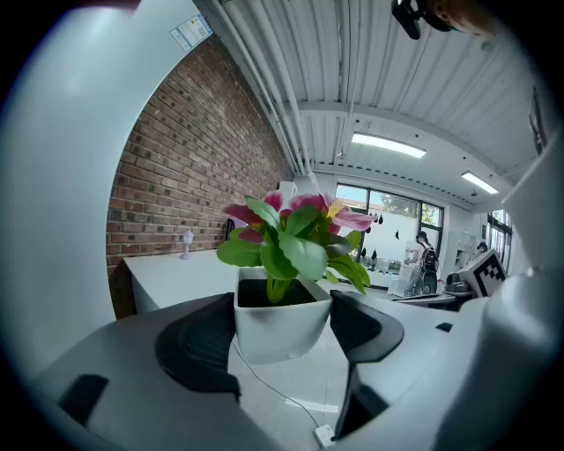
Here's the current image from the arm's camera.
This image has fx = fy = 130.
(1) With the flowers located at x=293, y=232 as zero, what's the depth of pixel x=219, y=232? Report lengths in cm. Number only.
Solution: 115
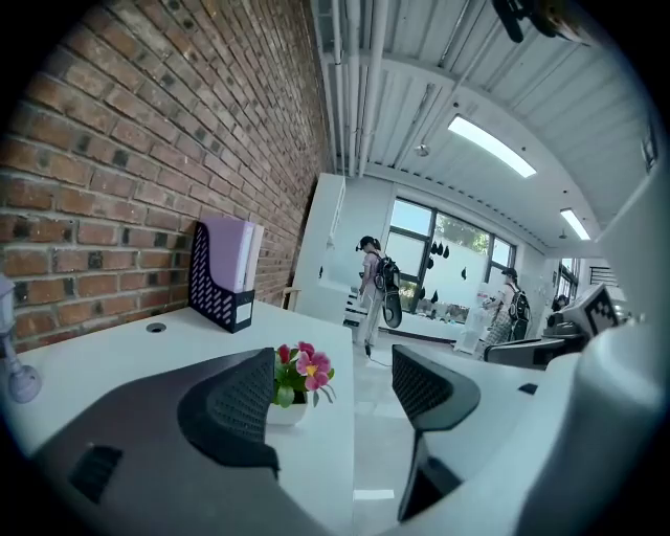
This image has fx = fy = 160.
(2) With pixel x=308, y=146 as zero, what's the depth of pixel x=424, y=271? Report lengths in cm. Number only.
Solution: 167
